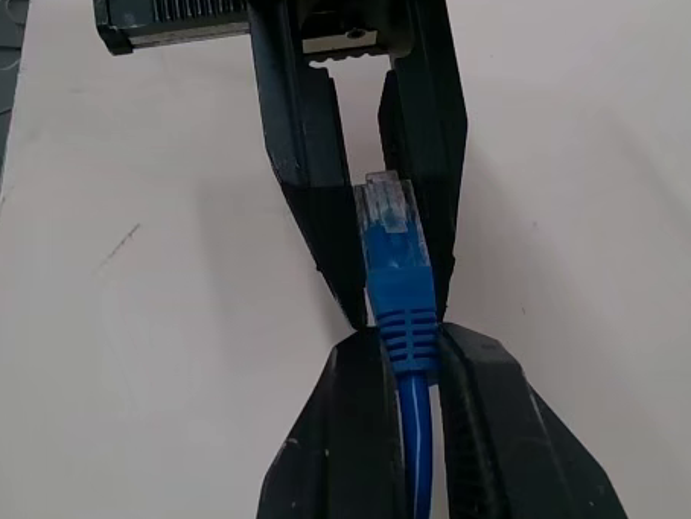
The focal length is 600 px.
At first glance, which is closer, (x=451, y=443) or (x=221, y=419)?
(x=451, y=443)

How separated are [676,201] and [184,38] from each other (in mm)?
188

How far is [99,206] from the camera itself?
0.215m

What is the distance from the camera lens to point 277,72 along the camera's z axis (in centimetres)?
11.7

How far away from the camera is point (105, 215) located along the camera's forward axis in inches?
8.36

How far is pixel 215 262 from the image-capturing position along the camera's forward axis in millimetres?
202

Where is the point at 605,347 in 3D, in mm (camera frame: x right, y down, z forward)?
(83, 28, 189)

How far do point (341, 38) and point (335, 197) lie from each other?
0.042 m

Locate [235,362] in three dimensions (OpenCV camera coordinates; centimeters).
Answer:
(-3.3, 3.1, 18.0)

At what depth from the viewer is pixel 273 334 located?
7.33 inches

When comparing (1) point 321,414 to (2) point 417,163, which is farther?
(2) point 417,163

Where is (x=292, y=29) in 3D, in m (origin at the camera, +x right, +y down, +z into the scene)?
(-0.010, -0.045, 0.119)

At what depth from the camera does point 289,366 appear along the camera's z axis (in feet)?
0.589

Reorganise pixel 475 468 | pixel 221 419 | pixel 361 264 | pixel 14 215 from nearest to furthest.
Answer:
pixel 475 468, pixel 361 264, pixel 221 419, pixel 14 215

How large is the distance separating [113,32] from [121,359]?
0.093 meters

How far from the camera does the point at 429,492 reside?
86 mm

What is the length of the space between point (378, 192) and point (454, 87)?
0.094 feet

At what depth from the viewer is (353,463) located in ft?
0.214

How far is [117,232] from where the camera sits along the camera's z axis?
20.8cm

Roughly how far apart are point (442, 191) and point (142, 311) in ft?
0.375

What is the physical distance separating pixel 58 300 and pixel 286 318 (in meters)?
0.074

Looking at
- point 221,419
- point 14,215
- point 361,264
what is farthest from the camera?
point 14,215
